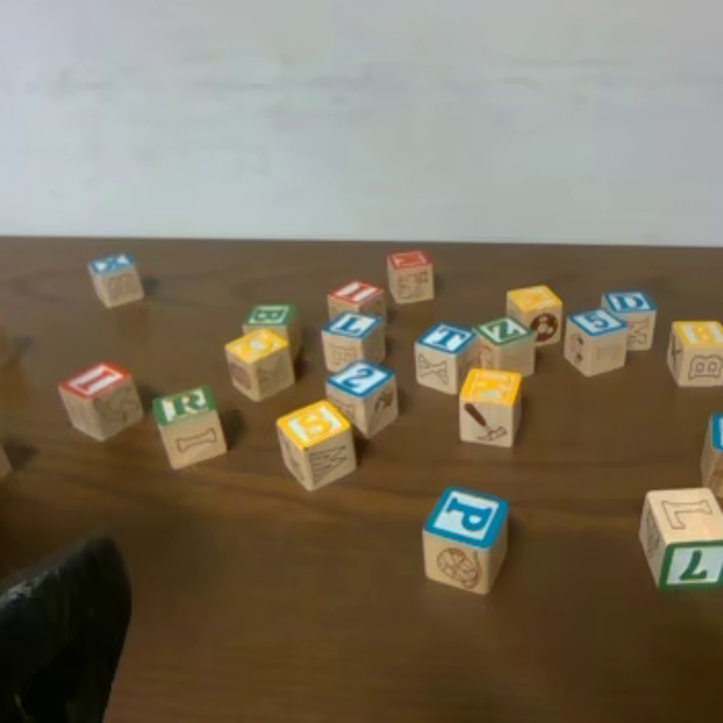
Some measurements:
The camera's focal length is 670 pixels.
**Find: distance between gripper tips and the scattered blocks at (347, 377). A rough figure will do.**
Something like 12 inches.

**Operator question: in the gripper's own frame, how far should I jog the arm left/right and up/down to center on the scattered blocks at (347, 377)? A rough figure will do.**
It's 2 inches left and 4 inches down.

